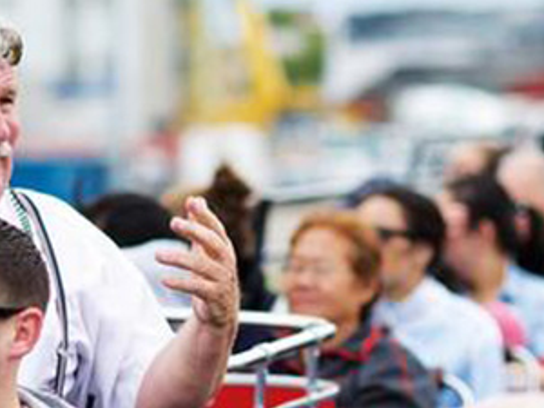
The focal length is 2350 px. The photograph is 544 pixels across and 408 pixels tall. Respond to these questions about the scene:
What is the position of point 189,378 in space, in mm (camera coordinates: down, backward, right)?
(373, -5044, -177)

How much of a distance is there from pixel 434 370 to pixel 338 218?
0.66 meters

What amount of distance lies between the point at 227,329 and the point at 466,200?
5488 mm

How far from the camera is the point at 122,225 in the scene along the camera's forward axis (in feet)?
26.9

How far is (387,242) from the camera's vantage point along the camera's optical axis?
367 inches

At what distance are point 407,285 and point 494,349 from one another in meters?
0.56

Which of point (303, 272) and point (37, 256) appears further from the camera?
point (303, 272)

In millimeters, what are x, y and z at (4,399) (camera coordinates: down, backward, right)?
(364, -4385, -497)

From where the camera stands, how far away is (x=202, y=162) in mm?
49755

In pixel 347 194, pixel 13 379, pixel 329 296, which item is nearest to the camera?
pixel 13 379

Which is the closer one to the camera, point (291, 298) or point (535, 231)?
point (291, 298)

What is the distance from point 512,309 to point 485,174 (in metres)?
0.76

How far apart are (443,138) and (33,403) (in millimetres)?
13388

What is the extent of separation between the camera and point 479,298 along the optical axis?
10.3 meters

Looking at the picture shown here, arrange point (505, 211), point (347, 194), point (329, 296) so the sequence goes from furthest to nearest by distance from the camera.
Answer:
1. point (347, 194)
2. point (505, 211)
3. point (329, 296)

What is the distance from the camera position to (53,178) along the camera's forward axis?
62.6 feet

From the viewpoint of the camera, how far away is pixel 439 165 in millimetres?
18051

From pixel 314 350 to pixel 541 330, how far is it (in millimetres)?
4195

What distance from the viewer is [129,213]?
27.1 feet

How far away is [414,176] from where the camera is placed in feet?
54.1

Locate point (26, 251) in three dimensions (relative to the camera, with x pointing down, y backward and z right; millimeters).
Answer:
(91, -4530, -471)

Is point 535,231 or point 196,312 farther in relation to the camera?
point 535,231

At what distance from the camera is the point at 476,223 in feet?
33.9
